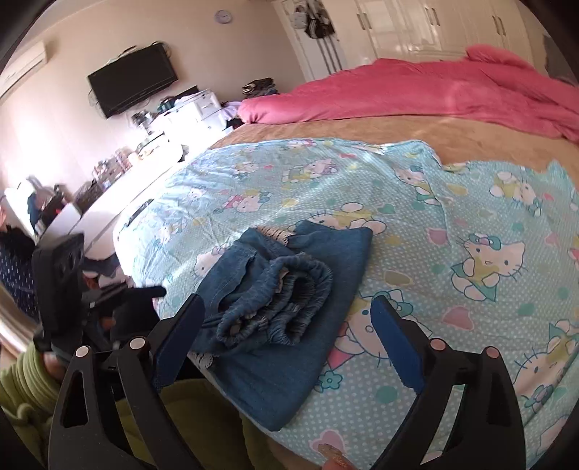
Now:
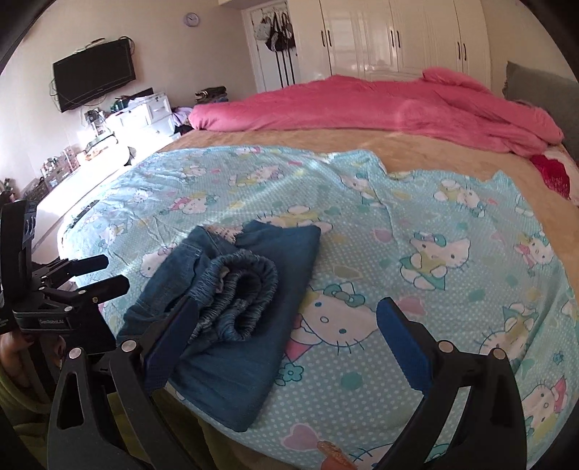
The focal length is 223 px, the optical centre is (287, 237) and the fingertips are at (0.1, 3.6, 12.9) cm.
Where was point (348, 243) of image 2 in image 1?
[401, 246]
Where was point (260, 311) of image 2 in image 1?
[310, 317]
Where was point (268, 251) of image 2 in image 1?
[322, 255]
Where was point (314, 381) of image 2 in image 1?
[351, 391]
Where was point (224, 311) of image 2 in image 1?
[277, 314]
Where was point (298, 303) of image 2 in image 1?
[345, 310]
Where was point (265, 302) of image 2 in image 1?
[315, 308]
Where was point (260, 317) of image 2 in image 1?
[309, 323]
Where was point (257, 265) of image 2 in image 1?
[316, 269]
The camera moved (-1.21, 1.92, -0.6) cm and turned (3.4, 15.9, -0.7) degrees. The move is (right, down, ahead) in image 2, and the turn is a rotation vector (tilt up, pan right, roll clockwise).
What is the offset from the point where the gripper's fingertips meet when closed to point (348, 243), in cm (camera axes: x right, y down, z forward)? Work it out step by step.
Same point in image 1: (401, 246)
Lens distortion: too large to triangulate
Depth by eye ≈ 28.1 cm
Right of the camera ≈ 7.9 cm
Down from the camera ≈ 0.8 cm
Offset = (right, down, depth) - fingertips = (7.9, 0.8, 28.1) - (0.1, 3.6, 12.9) = (7.8, -2.8, 15.2) cm
Is that point where the fingertips would close? no
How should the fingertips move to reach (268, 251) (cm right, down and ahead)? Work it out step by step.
Same point in image 1: (322, 255)
Lens distortion: small
Without the rotation = (322, 255) rotated by (-3.4, -15.9, 0.7) degrees = (259, 268)
Disparity in y = 268 - 251 = 17 px
Pixels from centre = 268 - 237 = 31 px
Depth = (focal length · move down - pixels from centre · move ahead) / disparity = (223 · 1.92 - 31 · (-0.6)) / 17 = (428.16 - (-18.6)) / 17 = 446.76 / 17 = 26.3 cm
Right of the camera = (x - centre x) · depth / focal length = (268 - 287) · 26.3 / 223 = -2.2 cm
Down from the camera = (y - centre y) · depth / focal length = (251 - 237) · 26.3 / 223 = 1.7 cm
Offset = (right, down, depth) - fingertips = (-2.2, 1.7, 26.3) - (0.1, 3.6, 12.9) = (-2.3, -1.9, 13.4) cm
Is that point where the fingertips would close? no
